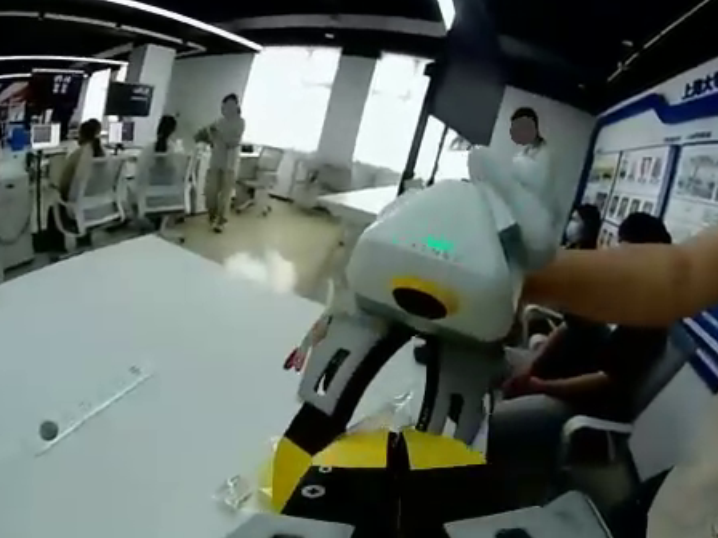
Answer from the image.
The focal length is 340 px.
Input: Compute the depth of pixel [217, 210] in camera coordinates. Use metres. Format: JSON
Output: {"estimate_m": 3.62}
Input: What's the distance to pixel [205, 98] from the camera position? Use metres. Format: JSON
Output: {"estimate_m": 5.05}
Input: From this vantage point, how far off is pixel [587, 385]? Use metres. Format: JSON
Output: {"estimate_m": 0.83}
Input: From the camera's point of view, is pixel [266, 276] or pixel [186, 77] farther away? Format: JSON
Output: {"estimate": "pixel [186, 77]"}
Input: how far away is pixel [250, 168] from the camera in this shot
Use metres. Format: JSON
Output: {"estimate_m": 4.49}
Input: Depth estimate for pixel [177, 221], please. Use metres. Format: JSON
Output: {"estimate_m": 3.54}
